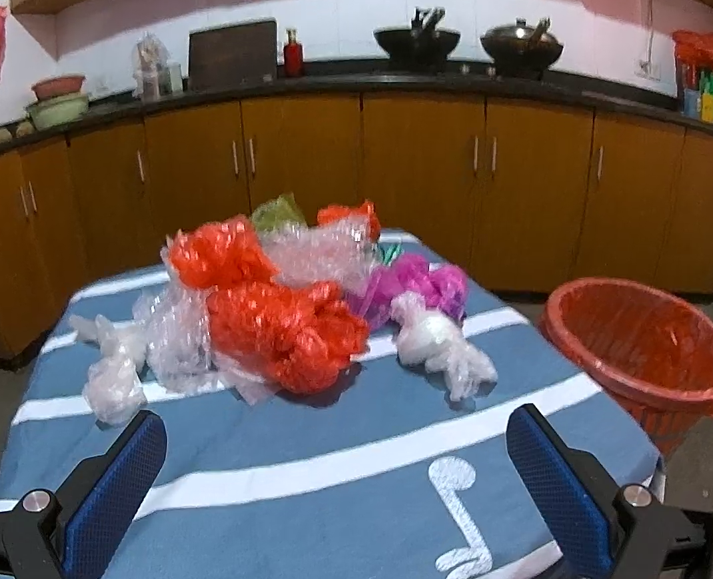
Comparing pixel column 498, row 470 and pixel column 298, row 540, the more distant object is pixel column 498, row 470.
Pixel column 404, row 551 has a depth from the camera of 21.7 centimetres.
Pixel column 258, row 532 has a depth from the camera of 22.7 centimetres.
The distance from pixel column 498, row 470 to pixel column 487, row 249 is 116.0 centimetres.
As the crow flies, pixel column 404, row 551 to pixel column 296, row 219 is 41.3 centimetres.
Along the camera's viewing axis, pixel column 245, row 386 is 34.7 centimetres out.
The camera's distance to pixel column 296, row 219 comes out to 52.5 centimetres.
